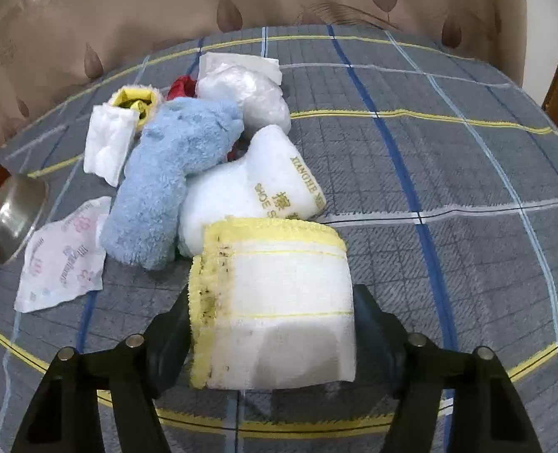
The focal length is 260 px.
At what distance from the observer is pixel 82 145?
0.238m

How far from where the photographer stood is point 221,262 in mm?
96

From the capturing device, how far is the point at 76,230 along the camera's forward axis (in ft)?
0.482

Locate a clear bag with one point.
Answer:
(247,96)

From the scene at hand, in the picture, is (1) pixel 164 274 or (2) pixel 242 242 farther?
(1) pixel 164 274

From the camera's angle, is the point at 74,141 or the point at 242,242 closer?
the point at 242,242

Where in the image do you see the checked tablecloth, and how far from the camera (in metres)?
[464,173], 0.156 metres

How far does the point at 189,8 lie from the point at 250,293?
45.0 centimetres

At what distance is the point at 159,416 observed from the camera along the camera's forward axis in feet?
0.304

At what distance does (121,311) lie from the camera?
125 millimetres

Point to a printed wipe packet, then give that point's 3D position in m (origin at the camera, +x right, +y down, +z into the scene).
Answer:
(64,256), at (-0.152, 0.022, 0.135)

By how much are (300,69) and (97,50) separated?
401 mm

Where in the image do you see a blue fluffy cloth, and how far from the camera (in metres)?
[170,181], 0.117 metres

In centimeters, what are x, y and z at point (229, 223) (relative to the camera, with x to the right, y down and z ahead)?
(-2.0, -0.1, 10.5)

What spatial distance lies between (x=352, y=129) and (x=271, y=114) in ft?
0.223

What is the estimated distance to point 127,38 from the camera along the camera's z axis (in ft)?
1.009

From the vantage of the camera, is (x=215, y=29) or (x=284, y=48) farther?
(x=215, y=29)

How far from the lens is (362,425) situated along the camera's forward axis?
8.5 centimetres

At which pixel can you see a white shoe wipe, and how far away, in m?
[251,190], 0.131 m

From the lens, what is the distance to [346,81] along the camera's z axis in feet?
0.770

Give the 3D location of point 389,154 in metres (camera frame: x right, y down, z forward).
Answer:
(0.081, -0.053, 0.171)

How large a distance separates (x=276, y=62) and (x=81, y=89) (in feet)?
1.481
